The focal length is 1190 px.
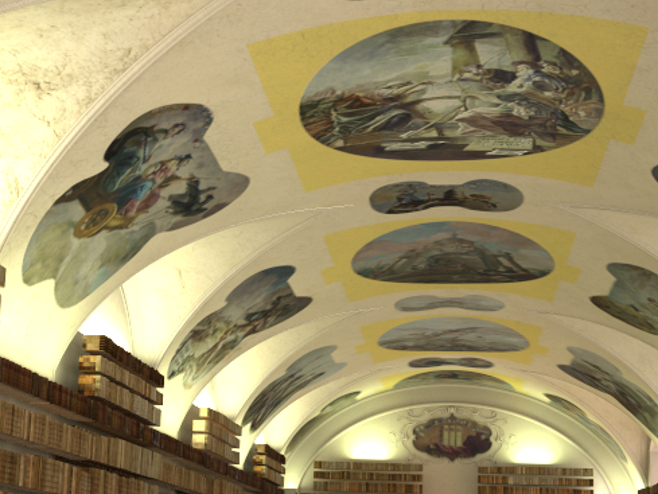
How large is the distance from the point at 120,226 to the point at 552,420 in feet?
80.1

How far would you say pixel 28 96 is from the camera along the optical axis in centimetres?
1298

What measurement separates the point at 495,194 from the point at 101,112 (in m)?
7.93

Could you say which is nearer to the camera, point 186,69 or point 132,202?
point 186,69

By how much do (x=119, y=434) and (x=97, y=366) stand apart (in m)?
1.88

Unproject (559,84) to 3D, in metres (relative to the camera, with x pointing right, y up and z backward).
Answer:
(2.73, 1.93, -14.72)

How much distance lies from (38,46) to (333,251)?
1013cm

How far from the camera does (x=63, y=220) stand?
14.7 metres

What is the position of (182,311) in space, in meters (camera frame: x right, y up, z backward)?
(-2.61, -1.15, -21.04)

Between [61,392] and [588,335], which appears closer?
[61,392]

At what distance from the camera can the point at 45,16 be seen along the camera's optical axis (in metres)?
11.9

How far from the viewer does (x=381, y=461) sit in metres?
37.9

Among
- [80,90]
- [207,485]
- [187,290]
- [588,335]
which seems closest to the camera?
[80,90]

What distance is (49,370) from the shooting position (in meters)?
16.6

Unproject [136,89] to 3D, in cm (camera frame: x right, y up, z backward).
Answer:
(-214, 175, -1321)

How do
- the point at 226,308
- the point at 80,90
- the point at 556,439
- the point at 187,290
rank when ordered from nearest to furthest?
the point at 80,90 < the point at 187,290 < the point at 226,308 < the point at 556,439

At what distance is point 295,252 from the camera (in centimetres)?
2115

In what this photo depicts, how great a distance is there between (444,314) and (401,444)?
35.4 ft

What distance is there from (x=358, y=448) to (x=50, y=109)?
26511 millimetres

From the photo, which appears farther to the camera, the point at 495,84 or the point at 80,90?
the point at 495,84

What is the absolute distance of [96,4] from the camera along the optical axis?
11.8 meters

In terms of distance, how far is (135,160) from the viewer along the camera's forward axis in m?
14.8

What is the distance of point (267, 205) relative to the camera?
60.2ft
